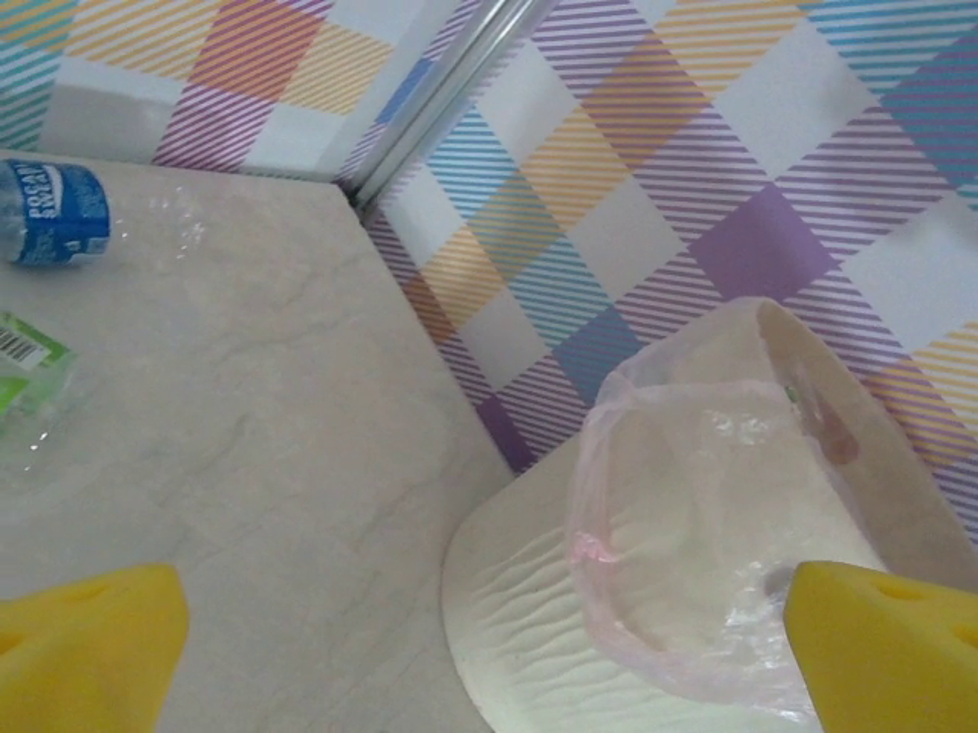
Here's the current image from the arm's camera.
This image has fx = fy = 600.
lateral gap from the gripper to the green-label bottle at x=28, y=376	Left by 227 mm.
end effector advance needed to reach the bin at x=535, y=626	194 mm.
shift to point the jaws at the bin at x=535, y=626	Right by 34 mm, then down by 234 mm.
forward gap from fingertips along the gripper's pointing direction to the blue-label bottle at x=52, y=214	294 mm.
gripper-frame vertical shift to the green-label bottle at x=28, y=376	Down by 62 mm.
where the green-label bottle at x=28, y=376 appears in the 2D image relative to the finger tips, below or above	Above.
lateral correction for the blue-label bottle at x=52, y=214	Left.
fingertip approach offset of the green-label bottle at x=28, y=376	198 mm.
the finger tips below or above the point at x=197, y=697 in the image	Above.
